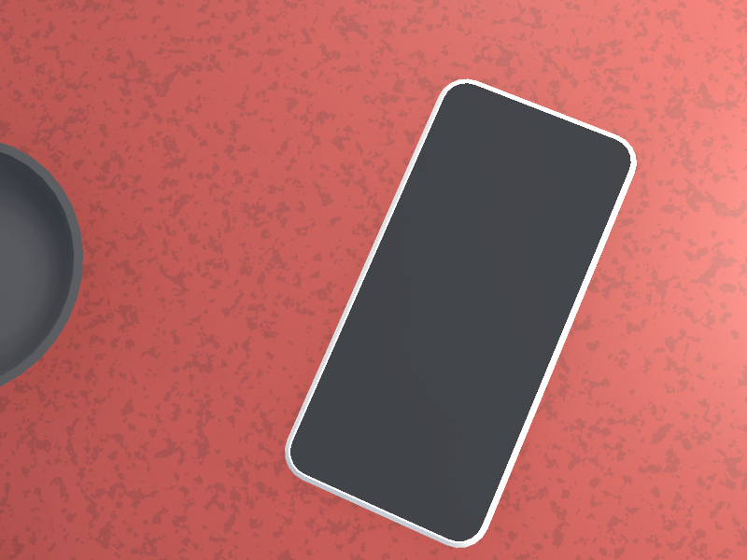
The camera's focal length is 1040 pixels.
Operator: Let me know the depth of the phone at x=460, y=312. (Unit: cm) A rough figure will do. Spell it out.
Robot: thirty-four centimetres
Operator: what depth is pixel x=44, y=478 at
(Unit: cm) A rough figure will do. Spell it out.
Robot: thirty-five centimetres
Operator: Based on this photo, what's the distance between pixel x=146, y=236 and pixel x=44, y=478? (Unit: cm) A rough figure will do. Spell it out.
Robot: nine centimetres
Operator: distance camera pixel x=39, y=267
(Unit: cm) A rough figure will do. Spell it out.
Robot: thirty-six centimetres
